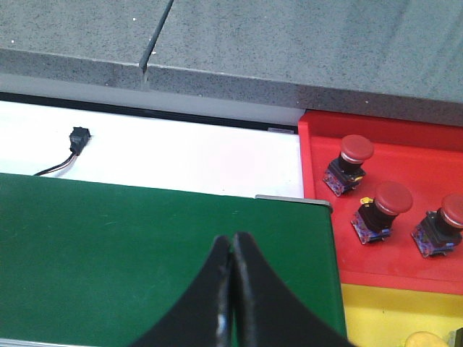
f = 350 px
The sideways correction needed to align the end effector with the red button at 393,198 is 16.4 cm to the right.
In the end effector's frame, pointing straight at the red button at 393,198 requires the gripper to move down.
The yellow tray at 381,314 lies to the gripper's right.
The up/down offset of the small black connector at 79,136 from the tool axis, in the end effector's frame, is 6.0 cm down.
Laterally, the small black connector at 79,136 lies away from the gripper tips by 20.1 cm to the left.
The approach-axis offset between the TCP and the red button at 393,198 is 22.5 cm.
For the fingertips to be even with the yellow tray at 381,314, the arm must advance 18.1 cm.
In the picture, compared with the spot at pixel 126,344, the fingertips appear higher.
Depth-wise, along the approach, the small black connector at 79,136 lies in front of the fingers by 36.2 cm.
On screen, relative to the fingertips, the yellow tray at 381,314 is lower.
